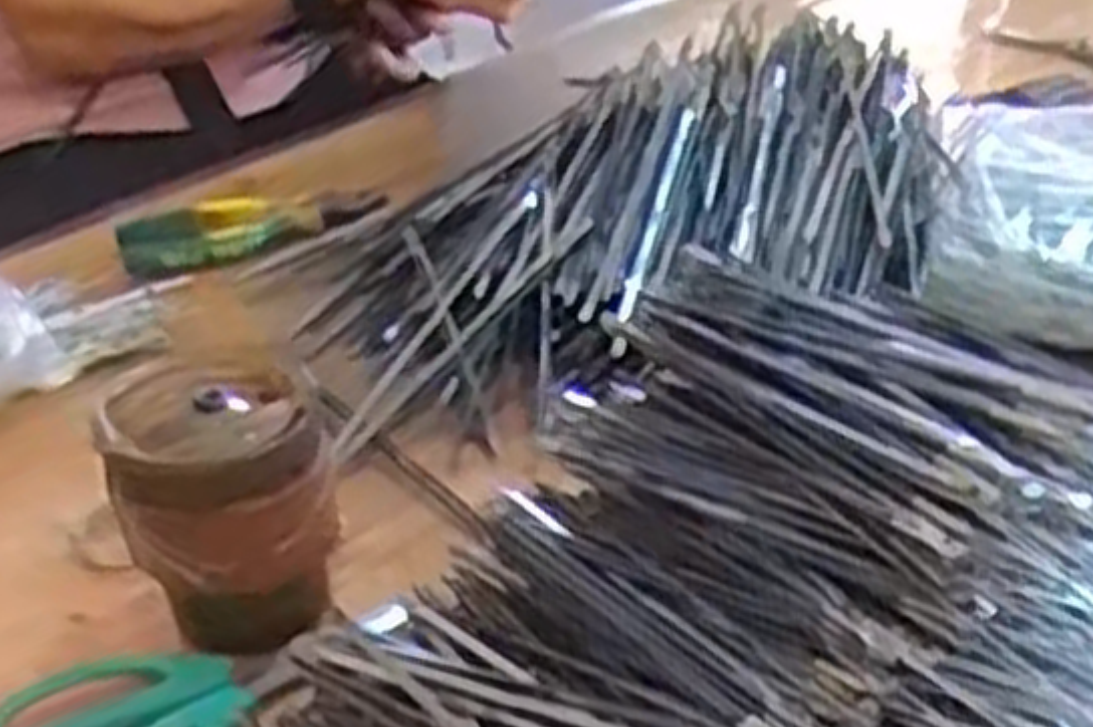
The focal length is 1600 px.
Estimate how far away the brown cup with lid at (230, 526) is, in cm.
64.6
